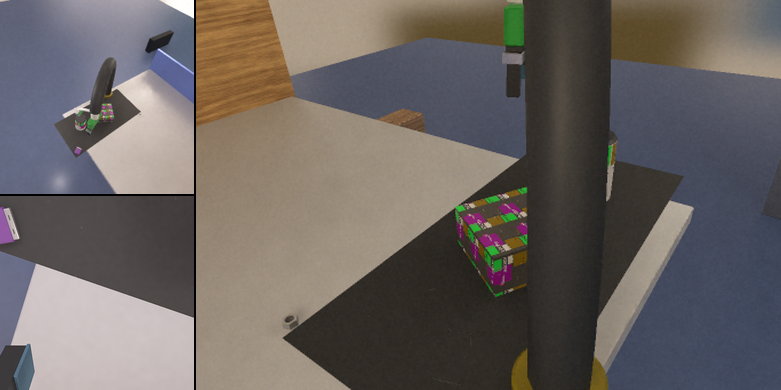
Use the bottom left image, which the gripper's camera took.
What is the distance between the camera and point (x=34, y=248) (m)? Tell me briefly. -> Point (x=34, y=248) is at a depth of 0.268 m.
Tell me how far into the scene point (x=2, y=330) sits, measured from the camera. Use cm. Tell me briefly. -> The depth of point (x=2, y=330) is 145.9 cm.
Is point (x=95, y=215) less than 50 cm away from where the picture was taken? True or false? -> true
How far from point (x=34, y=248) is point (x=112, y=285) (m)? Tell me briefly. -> The straight-line distance between point (x=112, y=285) and point (x=34, y=248) is 0.103 m.
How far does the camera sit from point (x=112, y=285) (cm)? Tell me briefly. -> The depth of point (x=112, y=285) is 29.2 cm.
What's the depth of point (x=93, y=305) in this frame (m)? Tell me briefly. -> Relative to the camera, point (x=93, y=305) sits at a depth of 0.306 m.
